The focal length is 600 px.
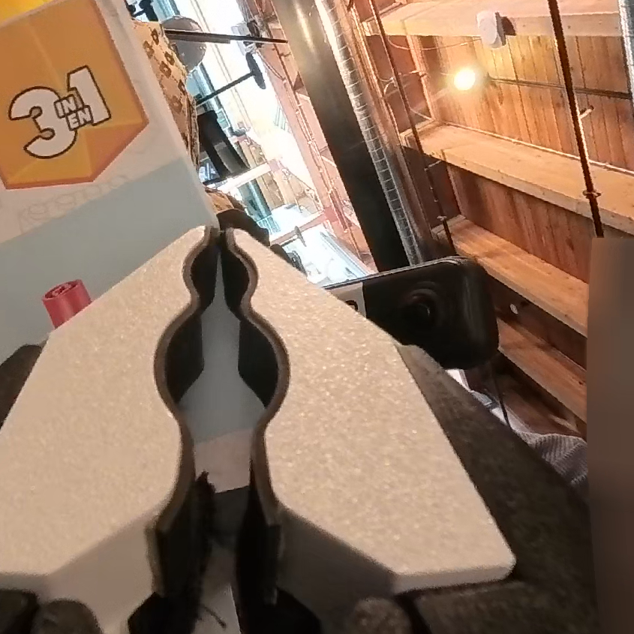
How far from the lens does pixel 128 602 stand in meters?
0.069

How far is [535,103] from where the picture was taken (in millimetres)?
4949

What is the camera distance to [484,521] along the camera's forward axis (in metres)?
0.074

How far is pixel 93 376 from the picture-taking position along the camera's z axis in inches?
3.40

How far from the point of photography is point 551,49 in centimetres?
438.0

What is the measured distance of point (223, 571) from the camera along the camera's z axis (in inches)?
5.15

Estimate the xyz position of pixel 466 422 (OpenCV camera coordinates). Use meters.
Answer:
(0.019, 0.014, 0.087)

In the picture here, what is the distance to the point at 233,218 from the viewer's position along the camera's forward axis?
9.31 inches

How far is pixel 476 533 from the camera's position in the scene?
0.239 ft

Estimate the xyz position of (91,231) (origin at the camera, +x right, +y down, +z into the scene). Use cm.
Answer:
(-5.6, -2.1, 14.0)

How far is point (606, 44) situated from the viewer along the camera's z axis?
3906 millimetres
